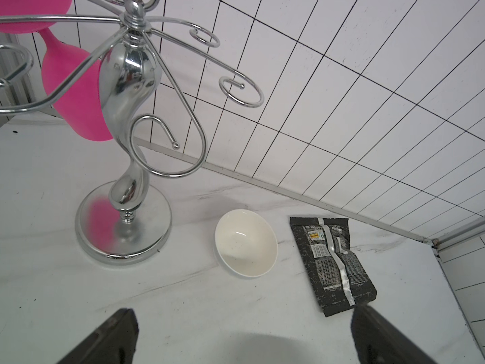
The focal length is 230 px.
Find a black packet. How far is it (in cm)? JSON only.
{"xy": [340, 296], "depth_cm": 46.3}
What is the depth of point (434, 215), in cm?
66.4
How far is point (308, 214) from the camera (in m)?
0.584
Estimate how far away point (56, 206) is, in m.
0.366
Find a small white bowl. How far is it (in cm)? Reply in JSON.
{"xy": [245, 237], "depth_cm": 44.3}
